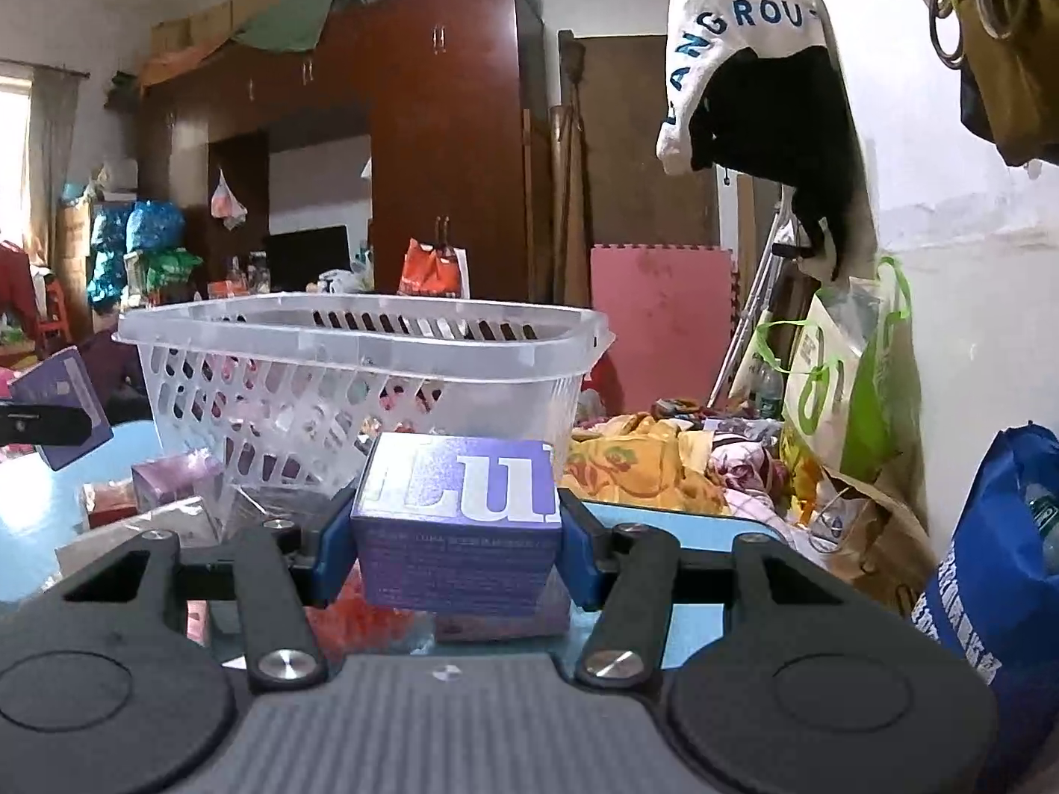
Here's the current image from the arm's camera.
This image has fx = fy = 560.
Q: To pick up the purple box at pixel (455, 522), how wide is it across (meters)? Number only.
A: 0.045
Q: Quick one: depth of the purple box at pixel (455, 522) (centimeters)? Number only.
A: 11.5
